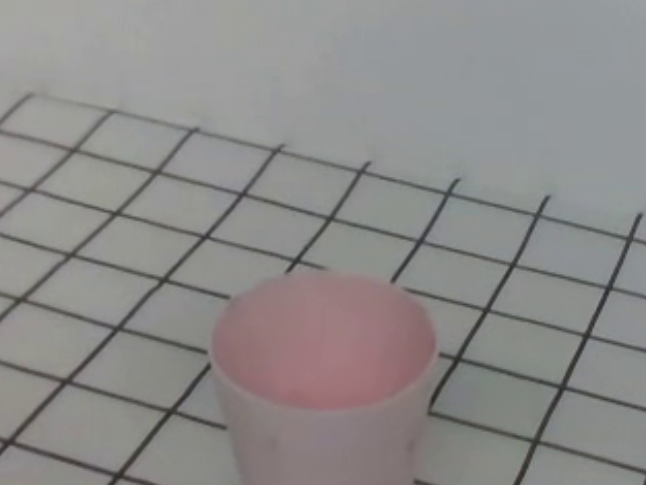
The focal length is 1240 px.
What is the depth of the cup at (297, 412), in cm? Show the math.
Actual size: about 6.6 cm
Edge pixels: (222, 400), (419, 433)
Apparent size = sqrt((419 - 222)^2 + (433 - 400)^2) = 200 px
Depth = focal length * actual size / apparent size = 1240 * 6.6 / 200 = 40.9 cm
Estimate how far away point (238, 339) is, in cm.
42.6
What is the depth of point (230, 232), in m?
0.595
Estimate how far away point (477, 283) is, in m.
0.576
